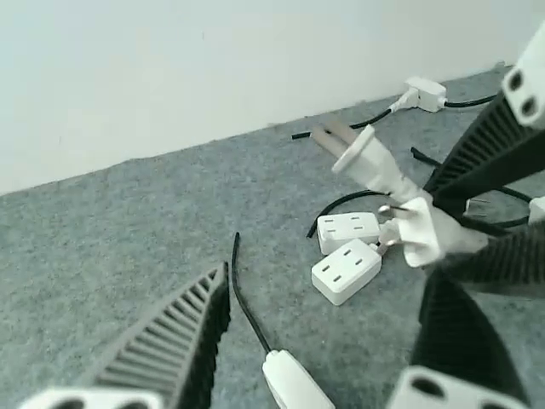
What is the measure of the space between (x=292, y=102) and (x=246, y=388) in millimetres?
345

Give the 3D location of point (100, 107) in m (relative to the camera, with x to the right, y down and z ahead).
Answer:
(-0.193, -0.109, 0.436)

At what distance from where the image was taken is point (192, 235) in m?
0.371

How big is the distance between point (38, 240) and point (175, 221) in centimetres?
15.3

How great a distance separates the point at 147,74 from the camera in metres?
0.427

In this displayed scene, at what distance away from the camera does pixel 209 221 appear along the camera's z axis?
381 mm

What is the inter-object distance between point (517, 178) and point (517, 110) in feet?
0.083

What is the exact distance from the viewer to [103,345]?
297 millimetres

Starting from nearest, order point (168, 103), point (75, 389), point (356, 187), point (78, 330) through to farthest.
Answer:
point (75, 389), point (78, 330), point (356, 187), point (168, 103)

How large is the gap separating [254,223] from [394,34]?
11.59 inches

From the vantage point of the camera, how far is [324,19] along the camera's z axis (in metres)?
0.436

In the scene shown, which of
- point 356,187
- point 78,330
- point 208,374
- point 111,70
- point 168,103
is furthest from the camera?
point 168,103

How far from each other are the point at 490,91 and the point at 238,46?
0.304 m

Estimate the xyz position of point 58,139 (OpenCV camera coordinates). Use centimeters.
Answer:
(-24.6, -7.5, 44.6)

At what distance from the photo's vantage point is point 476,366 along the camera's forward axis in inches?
2.93

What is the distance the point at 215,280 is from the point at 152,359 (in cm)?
3.0

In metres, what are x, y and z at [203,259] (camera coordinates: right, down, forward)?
(-0.060, 0.049, 0.344)

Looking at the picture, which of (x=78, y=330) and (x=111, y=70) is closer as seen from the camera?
(x=78, y=330)

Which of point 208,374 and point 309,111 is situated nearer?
point 208,374

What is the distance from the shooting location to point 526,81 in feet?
0.352

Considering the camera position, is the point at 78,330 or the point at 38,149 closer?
the point at 78,330

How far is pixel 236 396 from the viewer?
0.248 meters

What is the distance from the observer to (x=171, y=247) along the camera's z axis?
36.4 centimetres
